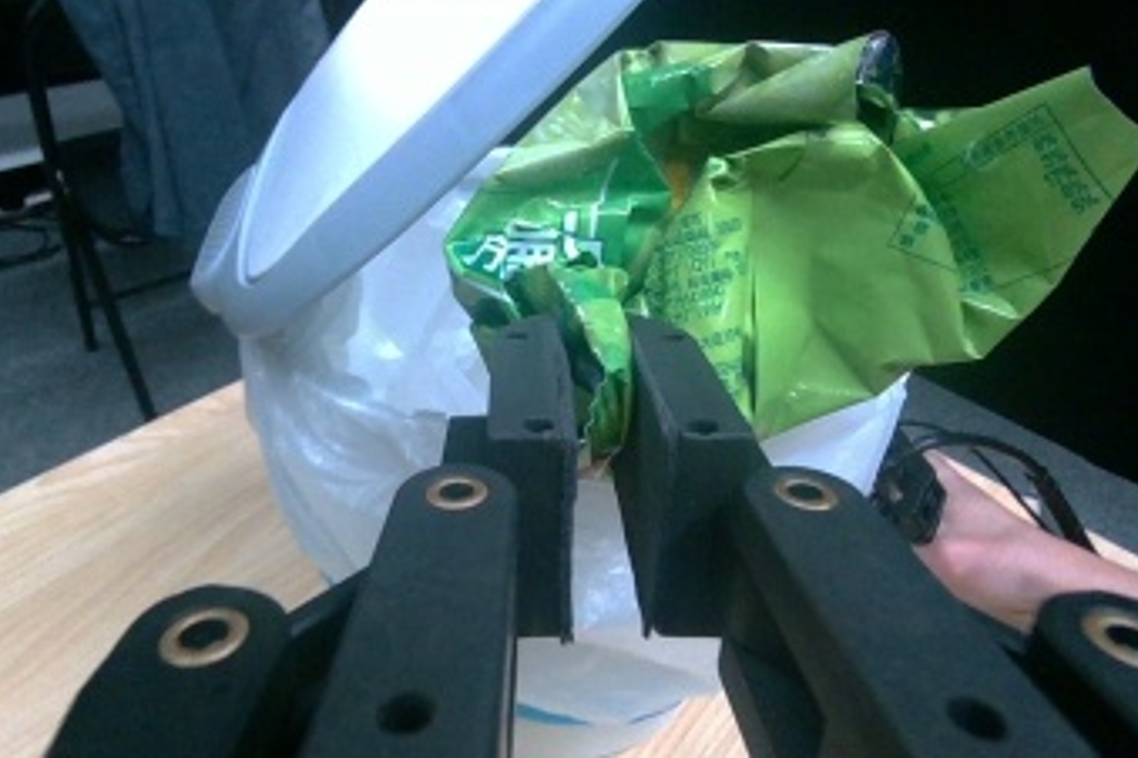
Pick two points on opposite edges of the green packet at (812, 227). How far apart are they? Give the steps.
Physical size ≈ 10.0 cm
Opposite edges: (451, 271), (1121, 190)
Apparent size = sqrt((1121 - 451)^2 + (271 - 190)^2) = 675 px
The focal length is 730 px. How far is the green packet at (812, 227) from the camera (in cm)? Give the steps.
Distance = focal length * physical size / apparent size = 730 * 10.0 / 675 = 10.8 cm
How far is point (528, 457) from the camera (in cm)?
7.9
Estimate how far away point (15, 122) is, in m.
1.563
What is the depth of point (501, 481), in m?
0.073
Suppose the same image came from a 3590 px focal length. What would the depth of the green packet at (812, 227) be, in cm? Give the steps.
Distance = focal length * physical size / apparent size = 3590 * 10.0 / 675 = 53.2 cm
